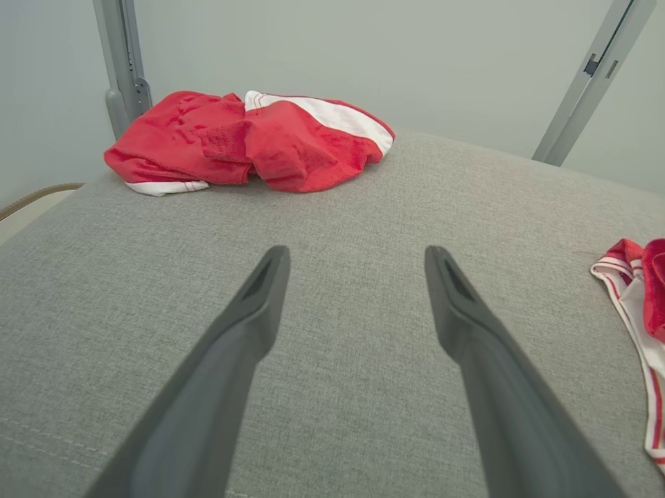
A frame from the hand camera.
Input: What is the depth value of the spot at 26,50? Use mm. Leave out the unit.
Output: 507
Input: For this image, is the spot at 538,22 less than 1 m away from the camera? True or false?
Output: True
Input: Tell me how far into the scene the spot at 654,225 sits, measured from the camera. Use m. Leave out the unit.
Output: 0.356
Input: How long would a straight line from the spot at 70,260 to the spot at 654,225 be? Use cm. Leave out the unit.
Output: 55.7
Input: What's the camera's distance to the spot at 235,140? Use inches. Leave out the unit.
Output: 10.4
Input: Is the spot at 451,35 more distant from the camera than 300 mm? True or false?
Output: True
